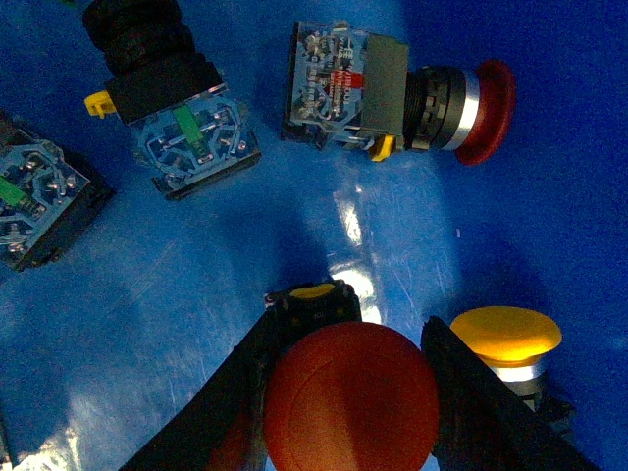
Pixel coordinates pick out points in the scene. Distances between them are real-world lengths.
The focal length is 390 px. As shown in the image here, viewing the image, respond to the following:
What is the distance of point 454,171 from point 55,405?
174 millimetres

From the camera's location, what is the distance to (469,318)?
6.00 inches

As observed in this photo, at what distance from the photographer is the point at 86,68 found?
14.1 centimetres

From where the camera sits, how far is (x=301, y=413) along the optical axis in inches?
2.97

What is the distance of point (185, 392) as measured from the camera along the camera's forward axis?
0.469 ft

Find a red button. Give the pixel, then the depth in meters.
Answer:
(349,396), 0.076 meters

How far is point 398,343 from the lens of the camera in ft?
0.27

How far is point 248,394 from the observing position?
0.07 meters

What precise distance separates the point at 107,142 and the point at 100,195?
2.7cm

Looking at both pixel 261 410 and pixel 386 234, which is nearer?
pixel 261 410

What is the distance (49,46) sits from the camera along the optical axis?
0.14m

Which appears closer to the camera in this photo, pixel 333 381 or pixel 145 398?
pixel 333 381

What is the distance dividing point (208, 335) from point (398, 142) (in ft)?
0.32

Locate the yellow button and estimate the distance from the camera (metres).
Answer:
(505, 339), 0.141 metres

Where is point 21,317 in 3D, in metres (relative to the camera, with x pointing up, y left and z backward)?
(-0.027, 0.102, -0.135)

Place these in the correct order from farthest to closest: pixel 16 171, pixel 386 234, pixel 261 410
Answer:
pixel 386 234 > pixel 16 171 > pixel 261 410

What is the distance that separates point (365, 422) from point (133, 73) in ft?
0.36

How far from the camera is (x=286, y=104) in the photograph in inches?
5.51

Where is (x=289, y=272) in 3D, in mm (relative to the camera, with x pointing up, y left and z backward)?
(-12, 9, -151)
